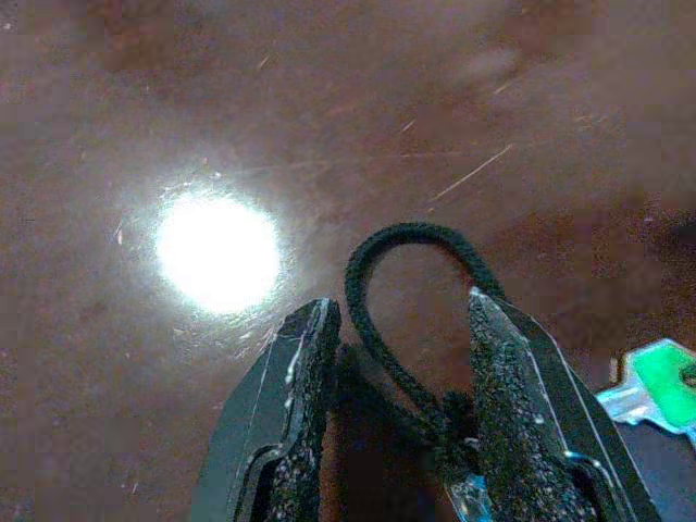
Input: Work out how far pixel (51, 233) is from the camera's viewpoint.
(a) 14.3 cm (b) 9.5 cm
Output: a
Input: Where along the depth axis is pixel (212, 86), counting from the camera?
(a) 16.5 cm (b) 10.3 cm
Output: a
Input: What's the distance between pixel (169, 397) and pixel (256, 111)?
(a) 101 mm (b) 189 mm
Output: a
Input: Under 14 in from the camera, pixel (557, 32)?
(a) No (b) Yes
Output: b
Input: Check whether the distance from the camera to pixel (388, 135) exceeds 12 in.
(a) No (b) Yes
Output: a
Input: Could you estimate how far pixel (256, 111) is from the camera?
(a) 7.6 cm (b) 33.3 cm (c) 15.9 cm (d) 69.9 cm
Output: c
